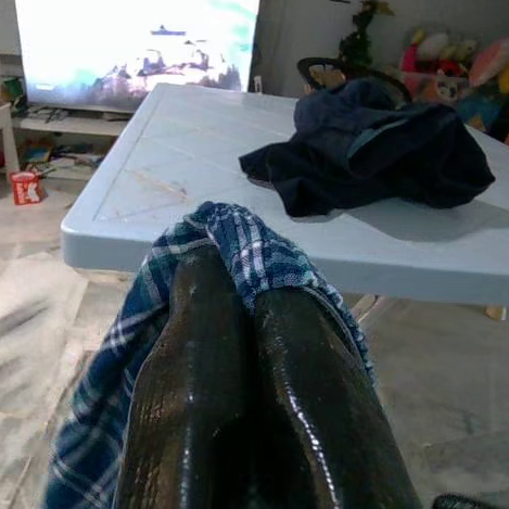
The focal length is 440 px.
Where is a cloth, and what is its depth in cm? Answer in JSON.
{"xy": [359, 151], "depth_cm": 50.2}
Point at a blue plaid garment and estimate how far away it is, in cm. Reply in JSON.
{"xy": [263, 262], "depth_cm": 7.5}
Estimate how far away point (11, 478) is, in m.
0.915
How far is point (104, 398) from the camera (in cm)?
12.1
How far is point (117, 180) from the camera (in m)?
0.551
